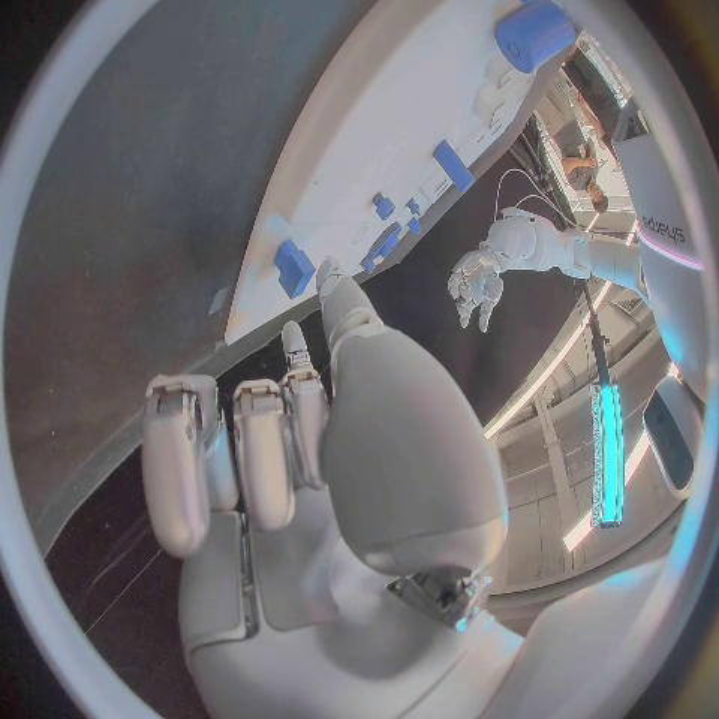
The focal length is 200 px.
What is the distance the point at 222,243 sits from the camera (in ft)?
0.264

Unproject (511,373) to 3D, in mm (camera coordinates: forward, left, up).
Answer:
(1077, -1036, -77)

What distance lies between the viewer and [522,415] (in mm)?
2206

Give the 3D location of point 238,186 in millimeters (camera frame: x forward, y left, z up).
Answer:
(64, 47, 57)

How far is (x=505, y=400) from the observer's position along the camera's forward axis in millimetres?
1127

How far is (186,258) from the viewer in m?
0.067

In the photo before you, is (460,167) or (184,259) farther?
(460,167)

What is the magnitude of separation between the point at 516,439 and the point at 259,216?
3.369 metres

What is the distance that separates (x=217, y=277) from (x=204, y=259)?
18 millimetres

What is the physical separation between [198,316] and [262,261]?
5.0cm

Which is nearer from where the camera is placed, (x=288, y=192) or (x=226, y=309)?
(x=288, y=192)

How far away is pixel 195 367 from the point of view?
0.141 meters

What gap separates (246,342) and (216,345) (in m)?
0.057

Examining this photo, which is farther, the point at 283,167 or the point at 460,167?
the point at 460,167

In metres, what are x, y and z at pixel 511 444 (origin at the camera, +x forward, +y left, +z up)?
(2.292, -2.301, -0.989)

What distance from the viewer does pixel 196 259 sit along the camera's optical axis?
73 millimetres

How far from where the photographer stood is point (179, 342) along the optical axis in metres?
0.100

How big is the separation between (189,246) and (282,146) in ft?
0.171

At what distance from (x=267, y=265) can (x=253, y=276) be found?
0.011 meters

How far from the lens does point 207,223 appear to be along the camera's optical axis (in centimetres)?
6.5

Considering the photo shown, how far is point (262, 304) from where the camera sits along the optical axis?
0.162 m
